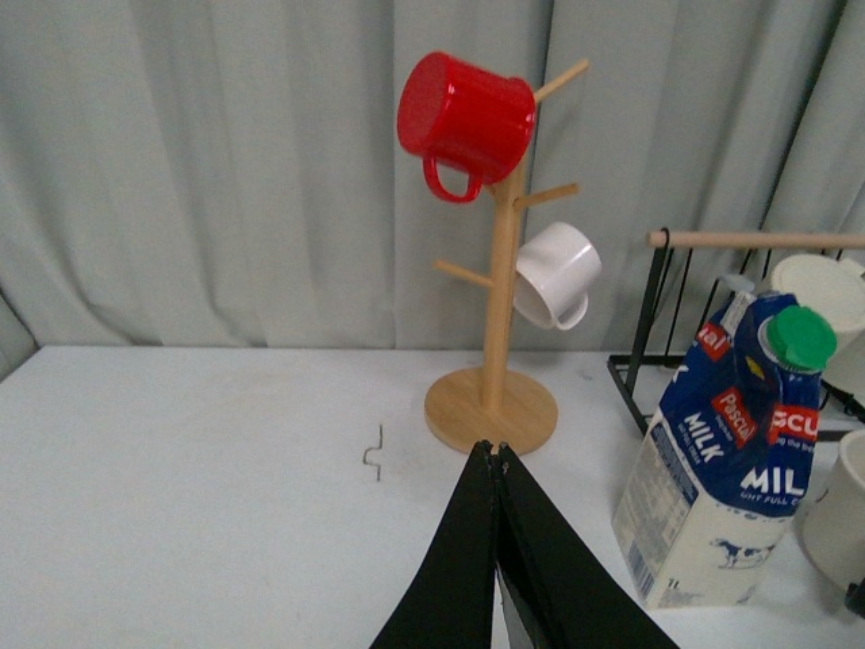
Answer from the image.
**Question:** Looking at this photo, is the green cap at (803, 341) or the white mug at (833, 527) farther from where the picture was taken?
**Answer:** the white mug

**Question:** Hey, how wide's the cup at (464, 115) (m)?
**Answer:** 0.09 meters

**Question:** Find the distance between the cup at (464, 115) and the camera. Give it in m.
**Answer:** 0.33 meters

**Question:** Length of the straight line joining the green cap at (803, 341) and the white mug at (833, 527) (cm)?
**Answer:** 19 centimeters

